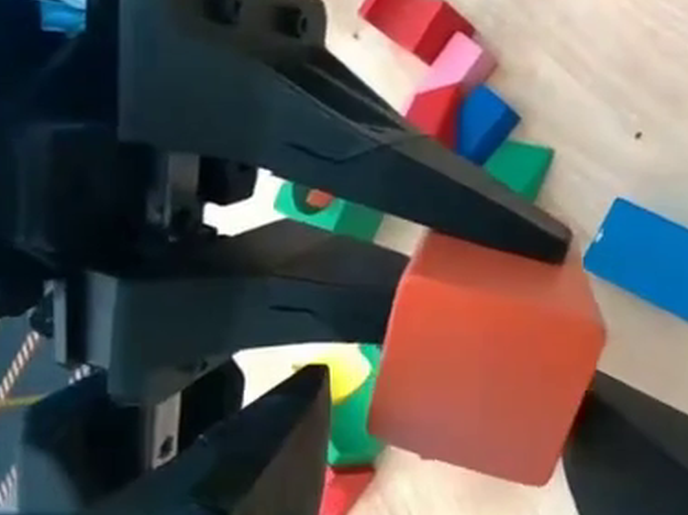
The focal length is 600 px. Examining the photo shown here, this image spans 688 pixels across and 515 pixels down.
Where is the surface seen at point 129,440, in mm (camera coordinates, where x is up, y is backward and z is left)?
(-43, -142, 50)

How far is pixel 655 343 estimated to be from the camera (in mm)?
216

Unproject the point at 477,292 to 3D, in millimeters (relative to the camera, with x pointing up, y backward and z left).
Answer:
(-5, -82, -19)

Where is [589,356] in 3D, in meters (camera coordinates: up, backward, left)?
(-0.014, -0.080, -0.034)

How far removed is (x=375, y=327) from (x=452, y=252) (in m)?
0.02

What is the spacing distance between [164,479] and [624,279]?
195mm

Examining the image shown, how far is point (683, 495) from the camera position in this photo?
0.06 m

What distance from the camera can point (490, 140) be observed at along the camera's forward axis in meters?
0.28

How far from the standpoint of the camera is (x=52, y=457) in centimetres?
12.6

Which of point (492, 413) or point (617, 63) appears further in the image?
point (617, 63)

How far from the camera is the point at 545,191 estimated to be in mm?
265

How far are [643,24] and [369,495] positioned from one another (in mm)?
256

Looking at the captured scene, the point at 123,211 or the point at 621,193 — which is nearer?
the point at 123,211

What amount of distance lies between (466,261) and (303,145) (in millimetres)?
34

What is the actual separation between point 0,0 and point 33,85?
0.045ft

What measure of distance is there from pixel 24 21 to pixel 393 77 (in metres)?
0.27

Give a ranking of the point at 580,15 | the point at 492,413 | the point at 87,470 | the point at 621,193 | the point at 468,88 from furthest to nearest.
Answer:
the point at 468,88 > the point at 580,15 > the point at 621,193 > the point at 87,470 > the point at 492,413

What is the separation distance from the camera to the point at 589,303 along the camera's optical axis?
0.09 metres

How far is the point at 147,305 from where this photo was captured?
11.1 cm

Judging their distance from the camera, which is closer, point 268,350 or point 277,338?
point 277,338

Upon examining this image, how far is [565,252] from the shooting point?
9.7 cm

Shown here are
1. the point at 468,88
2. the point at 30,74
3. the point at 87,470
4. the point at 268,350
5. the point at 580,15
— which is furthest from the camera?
the point at 268,350

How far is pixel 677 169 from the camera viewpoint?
225 millimetres
